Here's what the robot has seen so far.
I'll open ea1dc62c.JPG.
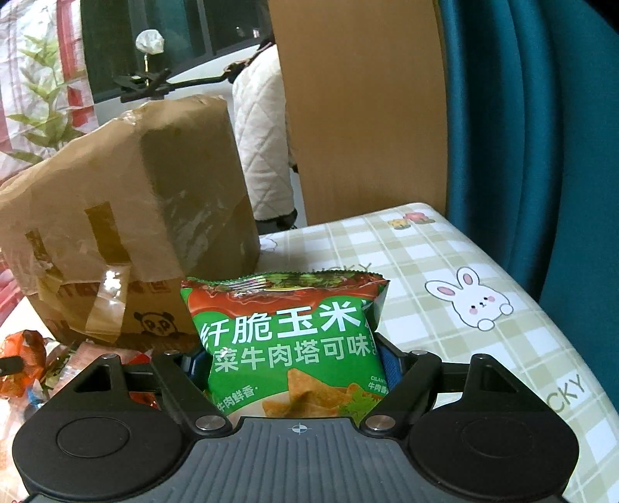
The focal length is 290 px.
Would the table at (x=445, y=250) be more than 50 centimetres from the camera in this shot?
nope
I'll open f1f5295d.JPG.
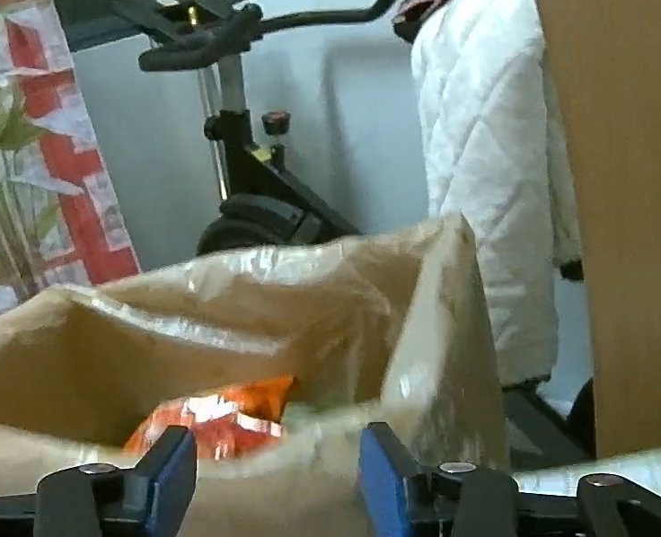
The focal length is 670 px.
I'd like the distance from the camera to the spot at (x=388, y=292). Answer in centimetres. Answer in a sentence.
Relative to the camera, the spot at (x=388, y=292) sits at a depth of 37 centimetres.
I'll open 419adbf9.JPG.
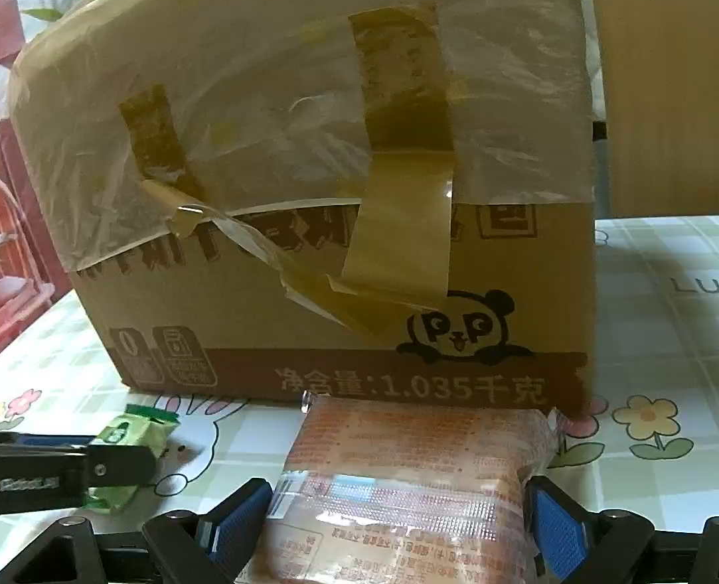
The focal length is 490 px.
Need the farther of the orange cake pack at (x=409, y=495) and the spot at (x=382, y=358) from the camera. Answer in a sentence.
As for the orange cake pack at (x=409, y=495) and the spot at (x=382, y=358), the farther away is the spot at (x=382, y=358).
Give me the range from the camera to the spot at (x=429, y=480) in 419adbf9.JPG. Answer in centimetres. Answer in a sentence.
From where the picture was taken, the spot at (x=429, y=480) in 419adbf9.JPG is about 13 centimetres away.
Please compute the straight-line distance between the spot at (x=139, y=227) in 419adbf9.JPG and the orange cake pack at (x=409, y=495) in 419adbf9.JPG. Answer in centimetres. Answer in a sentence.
The 3D distance between the spot at (x=139, y=227) in 419adbf9.JPG and the orange cake pack at (x=409, y=495) in 419adbf9.JPG comes to 18 centimetres.
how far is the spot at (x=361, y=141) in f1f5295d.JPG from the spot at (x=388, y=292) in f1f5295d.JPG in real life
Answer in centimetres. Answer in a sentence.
From the spot at (x=388, y=292) in f1f5295d.JPG to the spot at (x=361, y=141) in f1f5295d.JPG it is 119 centimetres.
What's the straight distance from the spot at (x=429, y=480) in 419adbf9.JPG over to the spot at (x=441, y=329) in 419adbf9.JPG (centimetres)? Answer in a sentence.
The direct distance between the spot at (x=429, y=480) in 419adbf9.JPG and the spot at (x=441, y=329) in 419adbf9.JPG works out to 9 centimetres.
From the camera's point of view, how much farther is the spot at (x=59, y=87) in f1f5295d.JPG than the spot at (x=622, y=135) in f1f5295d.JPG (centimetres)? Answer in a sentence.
From the viewpoint, the spot at (x=59, y=87) in f1f5295d.JPG is farther than the spot at (x=622, y=135) in f1f5295d.JPG by approximately 60 centimetres.
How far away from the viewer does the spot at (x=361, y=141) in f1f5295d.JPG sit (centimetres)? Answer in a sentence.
The spot at (x=361, y=141) in f1f5295d.JPG appears at a camera distance of 152 centimetres.
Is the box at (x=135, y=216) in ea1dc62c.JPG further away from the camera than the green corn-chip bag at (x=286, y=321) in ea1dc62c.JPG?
yep
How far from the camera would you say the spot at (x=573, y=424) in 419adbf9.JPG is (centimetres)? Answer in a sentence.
The spot at (x=573, y=424) in 419adbf9.JPG sits 20 centimetres from the camera.
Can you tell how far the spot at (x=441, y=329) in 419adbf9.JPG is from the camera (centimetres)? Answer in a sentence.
The distance between the camera and the spot at (x=441, y=329) in 419adbf9.JPG comes out to 20 centimetres.
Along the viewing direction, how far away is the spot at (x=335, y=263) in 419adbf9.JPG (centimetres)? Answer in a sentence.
From where the picture was taken, the spot at (x=335, y=263) in 419adbf9.JPG is about 20 centimetres away.
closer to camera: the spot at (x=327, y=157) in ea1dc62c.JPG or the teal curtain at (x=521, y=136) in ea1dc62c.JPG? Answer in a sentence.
In the depth comparison of the spot at (x=327, y=157) in ea1dc62c.JPG and the teal curtain at (x=521, y=136) in ea1dc62c.JPG, the closer one is the teal curtain at (x=521, y=136) in ea1dc62c.JPG.
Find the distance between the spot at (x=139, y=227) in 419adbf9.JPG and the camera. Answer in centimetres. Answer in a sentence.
The camera depth at the spot at (x=139, y=227) in 419adbf9.JPG is 23 centimetres.
